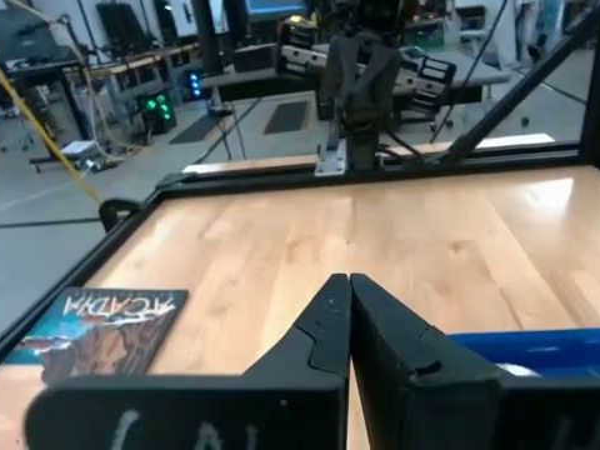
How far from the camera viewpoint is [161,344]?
0.407m

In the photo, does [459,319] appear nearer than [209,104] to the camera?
Yes

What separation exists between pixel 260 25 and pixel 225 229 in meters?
0.709

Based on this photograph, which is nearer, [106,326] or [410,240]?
[106,326]

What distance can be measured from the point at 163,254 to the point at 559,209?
0.541 m

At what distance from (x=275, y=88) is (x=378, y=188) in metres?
0.534

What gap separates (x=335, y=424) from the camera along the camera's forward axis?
0.036 metres

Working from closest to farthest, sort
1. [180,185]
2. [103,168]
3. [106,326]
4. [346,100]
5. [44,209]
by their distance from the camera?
[346,100] < [106,326] < [180,185] < [44,209] < [103,168]

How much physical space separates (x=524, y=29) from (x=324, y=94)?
127.88 inches

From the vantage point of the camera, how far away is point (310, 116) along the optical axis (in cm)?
423.2

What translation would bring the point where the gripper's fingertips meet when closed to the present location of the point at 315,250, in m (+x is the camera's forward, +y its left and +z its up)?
(0.415, -0.008, -0.013)

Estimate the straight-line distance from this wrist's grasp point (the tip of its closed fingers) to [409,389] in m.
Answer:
0.051

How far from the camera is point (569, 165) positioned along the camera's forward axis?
635 millimetres

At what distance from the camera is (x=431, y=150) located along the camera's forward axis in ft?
2.380

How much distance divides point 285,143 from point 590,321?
10.702 ft

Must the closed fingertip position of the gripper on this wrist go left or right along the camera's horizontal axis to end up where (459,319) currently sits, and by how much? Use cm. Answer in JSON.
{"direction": "right", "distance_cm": 13.8}

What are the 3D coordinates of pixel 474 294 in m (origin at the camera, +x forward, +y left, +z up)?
(0.404, -0.176, -0.070)

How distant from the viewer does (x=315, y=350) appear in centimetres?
6.6

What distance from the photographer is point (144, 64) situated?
4.812 meters

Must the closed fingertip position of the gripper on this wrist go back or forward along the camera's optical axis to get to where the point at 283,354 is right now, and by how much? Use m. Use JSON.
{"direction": "back", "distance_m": 0.045}

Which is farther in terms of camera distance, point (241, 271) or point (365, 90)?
point (241, 271)

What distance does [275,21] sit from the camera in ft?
3.580

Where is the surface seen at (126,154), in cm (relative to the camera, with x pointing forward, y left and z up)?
(426.3, 181.0, 73.7)

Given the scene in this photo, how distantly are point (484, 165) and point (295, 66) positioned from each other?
384mm

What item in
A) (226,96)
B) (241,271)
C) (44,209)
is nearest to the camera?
(241,271)

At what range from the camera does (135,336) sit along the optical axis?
0.412 meters

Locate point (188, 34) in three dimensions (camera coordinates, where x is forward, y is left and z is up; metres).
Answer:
(5.523, 1.519, 2.587)
